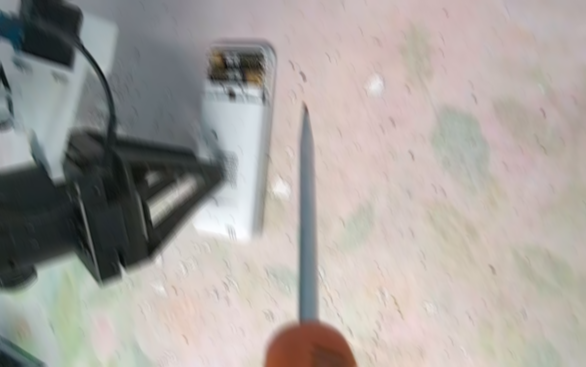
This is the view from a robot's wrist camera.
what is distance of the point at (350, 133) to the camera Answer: 32.9 centimeters.
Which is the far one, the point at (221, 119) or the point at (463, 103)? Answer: The point at (221, 119).
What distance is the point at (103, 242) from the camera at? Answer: 28.2 centimeters.
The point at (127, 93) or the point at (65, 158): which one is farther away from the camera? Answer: The point at (127, 93).
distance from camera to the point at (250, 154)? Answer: 35.3 centimeters.
